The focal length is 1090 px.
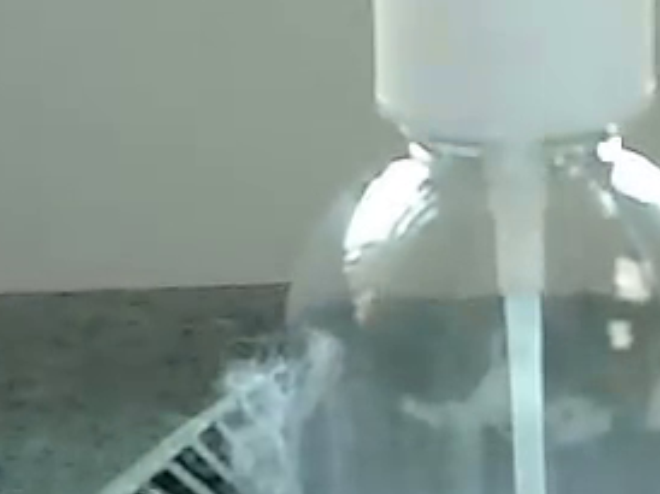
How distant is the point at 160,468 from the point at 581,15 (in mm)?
61

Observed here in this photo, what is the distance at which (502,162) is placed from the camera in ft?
0.32

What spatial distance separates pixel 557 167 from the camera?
0.10 meters

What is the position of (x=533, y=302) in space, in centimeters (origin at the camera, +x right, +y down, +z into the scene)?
(1.8, 0.5, 9.7)

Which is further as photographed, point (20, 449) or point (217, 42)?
point (217, 42)

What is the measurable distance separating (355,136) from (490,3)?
0.40 m

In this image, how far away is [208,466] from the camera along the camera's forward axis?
0.371 feet

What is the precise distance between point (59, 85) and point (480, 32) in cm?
37.2

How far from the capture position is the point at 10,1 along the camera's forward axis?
0.42 m

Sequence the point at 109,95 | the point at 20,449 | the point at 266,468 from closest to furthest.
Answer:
the point at 266,468 < the point at 20,449 < the point at 109,95

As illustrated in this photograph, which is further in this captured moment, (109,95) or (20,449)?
(109,95)

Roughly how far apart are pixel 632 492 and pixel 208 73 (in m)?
0.38

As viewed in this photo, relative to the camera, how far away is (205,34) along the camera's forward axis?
450 millimetres

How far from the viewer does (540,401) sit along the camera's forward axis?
0.10 metres

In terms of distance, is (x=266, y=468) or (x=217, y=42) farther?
(x=217, y=42)

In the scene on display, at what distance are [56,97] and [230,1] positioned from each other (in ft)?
0.26

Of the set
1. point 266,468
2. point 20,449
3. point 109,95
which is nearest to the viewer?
point 266,468

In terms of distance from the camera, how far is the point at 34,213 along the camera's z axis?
462mm

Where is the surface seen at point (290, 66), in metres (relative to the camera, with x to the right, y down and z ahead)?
(-0.017, -0.078, 0.468)

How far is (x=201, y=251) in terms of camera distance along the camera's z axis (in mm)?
492

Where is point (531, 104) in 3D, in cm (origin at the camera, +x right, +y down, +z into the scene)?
(1.8, -1.2, 9.4)

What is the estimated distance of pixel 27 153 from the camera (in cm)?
45.0

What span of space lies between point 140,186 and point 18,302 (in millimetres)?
70
